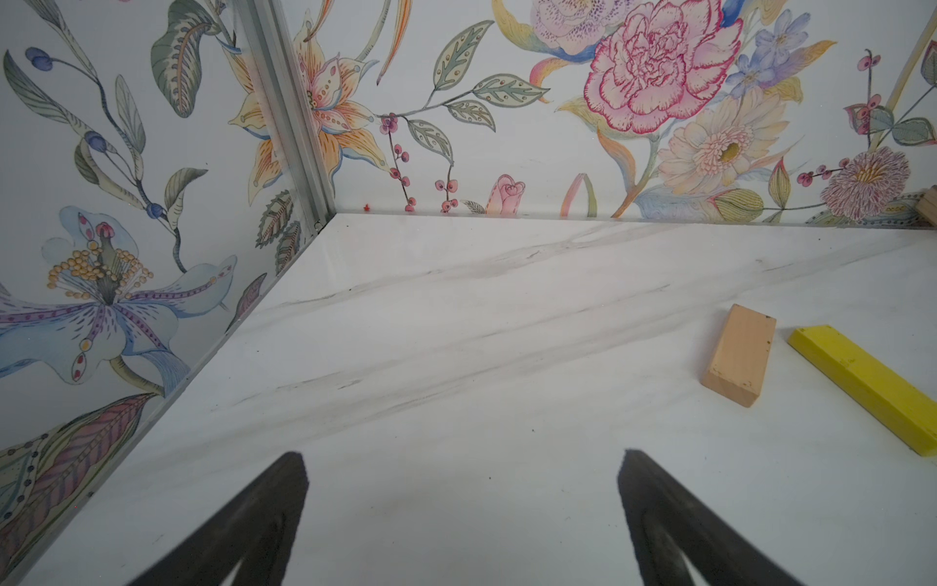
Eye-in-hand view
find the forward offset of the beige block from the fingertips along the gripper's pointing direction
a: 7.0 cm
b: 12.4 cm
Answer: b: 12.4 cm
Lateral offset, tool tip to the beige block?
a: 19.7 cm to the right
b: 19.7 cm to the left
Answer: a: 19.7 cm to the right
